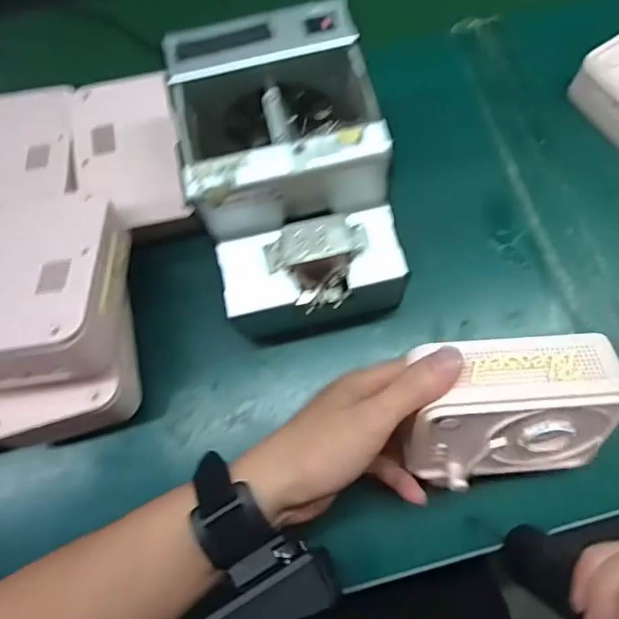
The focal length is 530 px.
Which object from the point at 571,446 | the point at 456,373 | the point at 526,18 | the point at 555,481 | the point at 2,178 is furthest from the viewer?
the point at 526,18

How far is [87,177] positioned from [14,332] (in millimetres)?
160

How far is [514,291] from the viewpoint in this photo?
42.4cm

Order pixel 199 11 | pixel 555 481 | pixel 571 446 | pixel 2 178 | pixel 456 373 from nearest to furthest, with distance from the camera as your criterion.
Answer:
pixel 456 373 < pixel 571 446 < pixel 555 481 < pixel 2 178 < pixel 199 11

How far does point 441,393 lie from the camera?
11.57 inches

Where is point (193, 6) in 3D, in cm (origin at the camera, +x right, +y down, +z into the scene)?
(-14.4, -38.0, 64.4)

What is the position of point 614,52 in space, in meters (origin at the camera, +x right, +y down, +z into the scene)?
(0.261, -0.220, 0.427)

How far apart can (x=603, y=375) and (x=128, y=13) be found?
61.4cm

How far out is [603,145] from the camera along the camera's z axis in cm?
45.2

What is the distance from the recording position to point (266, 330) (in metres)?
0.42

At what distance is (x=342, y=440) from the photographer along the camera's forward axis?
11.54 inches

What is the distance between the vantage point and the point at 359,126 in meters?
0.31

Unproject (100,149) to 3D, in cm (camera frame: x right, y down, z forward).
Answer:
(-16.8, -13.1, 43.2)

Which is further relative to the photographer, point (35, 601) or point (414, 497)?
point (414, 497)

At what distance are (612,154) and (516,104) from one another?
0.10 m

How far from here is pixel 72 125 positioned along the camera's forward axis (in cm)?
43.7

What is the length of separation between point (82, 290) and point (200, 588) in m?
0.18

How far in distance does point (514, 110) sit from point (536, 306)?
186 millimetres

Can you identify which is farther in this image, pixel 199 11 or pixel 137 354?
pixel 199 11

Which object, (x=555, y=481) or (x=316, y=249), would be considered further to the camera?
(x=555, y=481)

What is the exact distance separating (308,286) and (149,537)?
0.18 metres

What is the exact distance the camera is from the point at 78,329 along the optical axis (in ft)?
1.06

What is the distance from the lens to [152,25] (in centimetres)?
61.1
